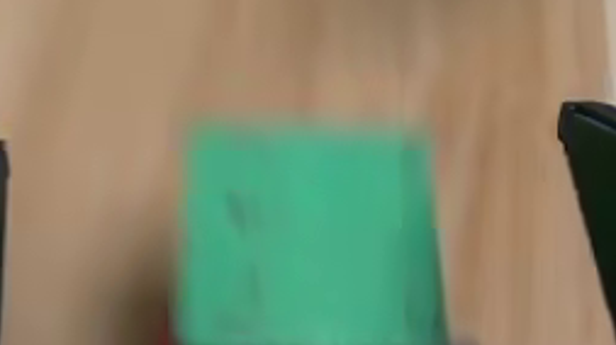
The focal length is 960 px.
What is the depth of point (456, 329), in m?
0.221
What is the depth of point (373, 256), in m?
0.161
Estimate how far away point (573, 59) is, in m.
0.262
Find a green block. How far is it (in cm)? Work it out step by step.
Position in the image: (310, 275)
Edge pixels: (182, 275), (440, 280)
Span in pixels = sqrt((440 - 182)**2 + (280 - 275)**2) = 258 px
Real span ~ 4.3 cm
Distance from the camera = focal length * real span / span in pixels = 960 * 4.3 / 258 = 16.0 cm
